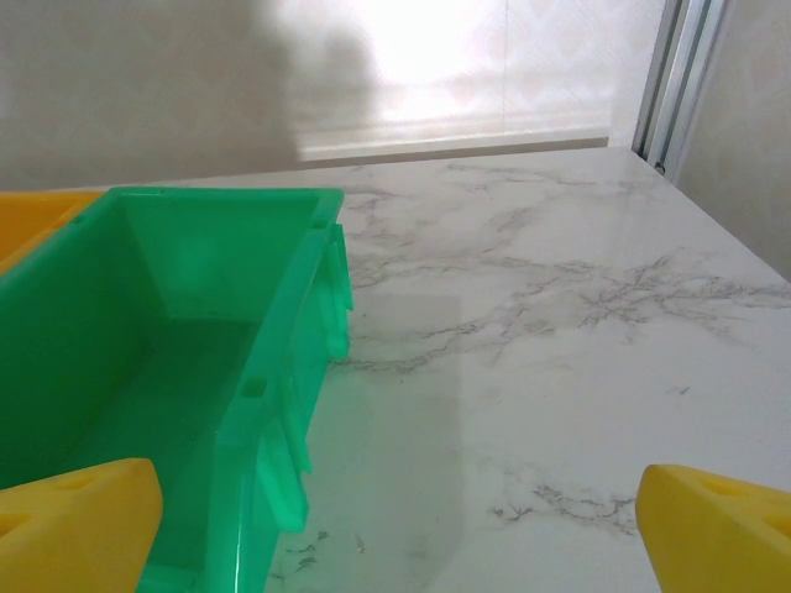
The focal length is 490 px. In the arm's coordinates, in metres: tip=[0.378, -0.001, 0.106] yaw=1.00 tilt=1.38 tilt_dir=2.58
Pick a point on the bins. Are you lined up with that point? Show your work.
Bins: at (279, 358)
Going straight down, the gripper lands: below the image
Gap right in the image ≈ -0.038 m
Gap up in the image ≈ 0.056 m
Image right, in the arm's axes = (cos(yaw), sin(yaw)) = (cos(1.00), sin(1.00)) = (0.540, 0.841)
Image up, in the arm's axes = (-sin(yaw), cos(yaw)) = (-0.841, 0.540)
Move = gap right * image right + gap up * image up = -0.038 * (0.540, 0.841) + 0.056 * (-0.841, 0.540) = (-0.068, -0.002) m
New position = tip + move = (0.378, -0.001) + (-0.068, -0.002) = (0.310, -0.003) m
Length of the move = sqrt((-0.068)^2 + (-0.002)^2) = 0.068 m
Lined up (within 0.02 m)? 0.068 >= 0.02, so no
